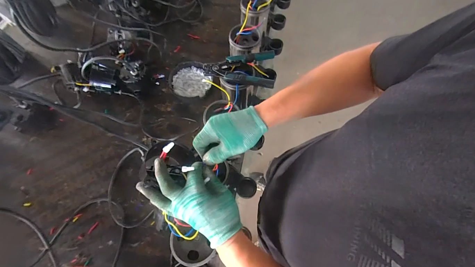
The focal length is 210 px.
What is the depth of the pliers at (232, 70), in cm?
53.1
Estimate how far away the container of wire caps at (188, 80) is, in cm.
72.0
